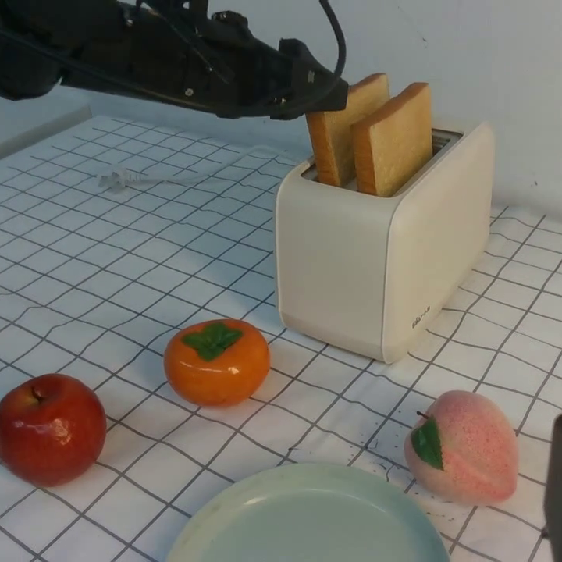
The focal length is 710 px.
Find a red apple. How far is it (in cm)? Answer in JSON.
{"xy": [49, 420], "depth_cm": 49.8}
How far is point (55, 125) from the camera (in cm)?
116.5
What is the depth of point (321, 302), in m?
0.601
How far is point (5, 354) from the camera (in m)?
0.674
